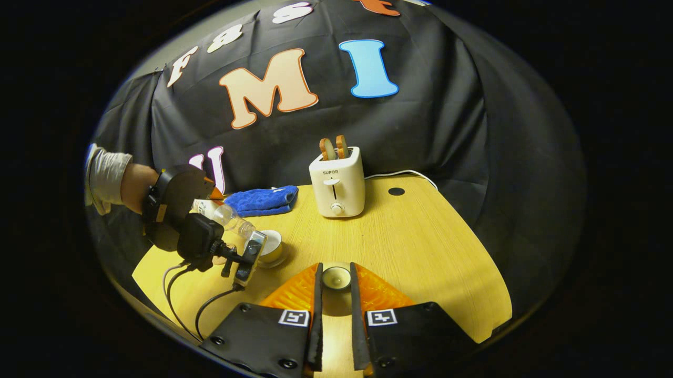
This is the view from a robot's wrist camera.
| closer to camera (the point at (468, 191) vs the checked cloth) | Not in frame. |
| cream toaster pixel | (336, 181) |
| the point at (333, 207) z-depth | 427 millimetres. |
| pixel of the yellow wooden table | (420, 247) |
